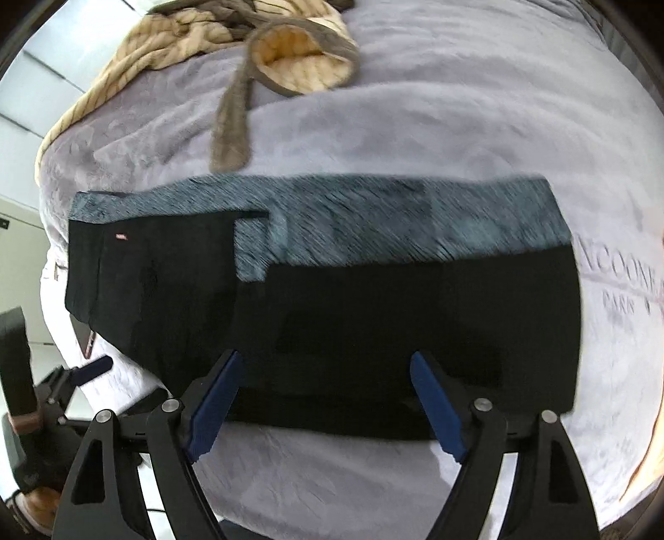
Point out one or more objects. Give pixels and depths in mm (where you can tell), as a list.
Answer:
- brown strap [234, 120]: 211 mm
- tan striped garment [232, 40]

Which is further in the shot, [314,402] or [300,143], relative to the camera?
[300,143]

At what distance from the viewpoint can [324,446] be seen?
155 mm

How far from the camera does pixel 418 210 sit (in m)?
0.167

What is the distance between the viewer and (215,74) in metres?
0.239

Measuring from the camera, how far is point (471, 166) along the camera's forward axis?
0.563ft

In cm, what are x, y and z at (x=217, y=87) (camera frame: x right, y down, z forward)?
(-13.8, -22.4, 23.1)

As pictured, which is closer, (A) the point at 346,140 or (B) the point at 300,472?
(B) the point at 300,472

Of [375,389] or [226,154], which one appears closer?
[375,389]

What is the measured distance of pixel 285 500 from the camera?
0.150 m

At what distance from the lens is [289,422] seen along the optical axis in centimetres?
16.1

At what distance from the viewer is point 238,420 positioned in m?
0.169

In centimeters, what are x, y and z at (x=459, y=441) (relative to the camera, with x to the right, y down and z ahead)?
(4.1, 5.3, 6.0)

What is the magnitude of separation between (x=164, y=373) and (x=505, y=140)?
36.6 centimetres

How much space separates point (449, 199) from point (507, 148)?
80 mm

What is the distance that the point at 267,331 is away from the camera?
17.6 cm

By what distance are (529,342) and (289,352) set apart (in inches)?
6.61

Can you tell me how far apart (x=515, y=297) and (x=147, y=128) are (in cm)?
42.5
